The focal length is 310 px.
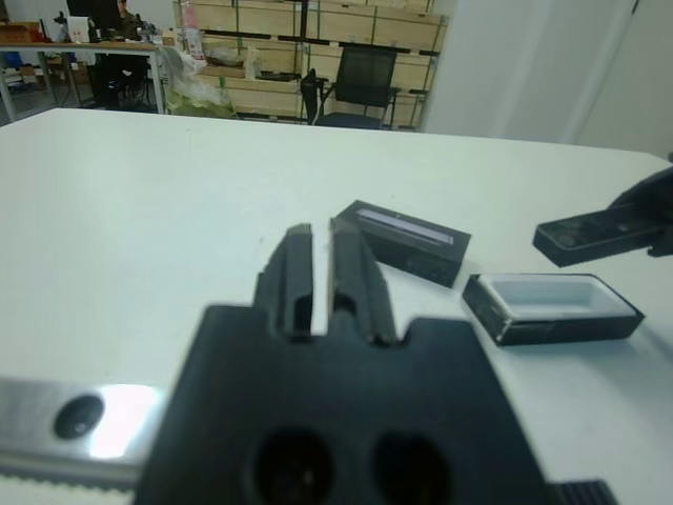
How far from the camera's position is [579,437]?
16.2 cm

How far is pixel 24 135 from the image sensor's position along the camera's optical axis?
490 millimetres

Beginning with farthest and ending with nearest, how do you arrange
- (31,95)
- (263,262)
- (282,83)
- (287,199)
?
(31,95), (282,83), (287,199), (263,262)

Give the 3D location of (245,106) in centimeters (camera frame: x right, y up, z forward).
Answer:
(-63.0, 123.8, 260.1)

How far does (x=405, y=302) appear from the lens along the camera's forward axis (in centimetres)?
23.4

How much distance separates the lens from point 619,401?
181mm

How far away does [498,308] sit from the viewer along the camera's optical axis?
0.205 metres

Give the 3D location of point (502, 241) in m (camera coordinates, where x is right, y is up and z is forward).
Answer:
(0.191, 0.013, 0.326)

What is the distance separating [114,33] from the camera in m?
3.082

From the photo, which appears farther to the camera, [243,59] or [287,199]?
[243,59]

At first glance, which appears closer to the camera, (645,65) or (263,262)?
(263,262)

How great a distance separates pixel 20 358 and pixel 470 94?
10.047ft

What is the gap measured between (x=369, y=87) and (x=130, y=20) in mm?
2745

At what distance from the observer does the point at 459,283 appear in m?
0.259

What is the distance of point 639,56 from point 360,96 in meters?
1.869

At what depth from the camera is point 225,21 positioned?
2560 millimetres

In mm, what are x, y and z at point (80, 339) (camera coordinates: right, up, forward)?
(-151, -54, 194)

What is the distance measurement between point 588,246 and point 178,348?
25.0 cm

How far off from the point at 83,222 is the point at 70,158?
0.196 metres

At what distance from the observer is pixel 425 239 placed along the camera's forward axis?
25.7 centimetres

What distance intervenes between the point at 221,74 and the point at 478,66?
80.76 inches

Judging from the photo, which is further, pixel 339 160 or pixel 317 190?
pixel 339 160

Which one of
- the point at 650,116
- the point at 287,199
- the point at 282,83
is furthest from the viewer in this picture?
the point at 282,83
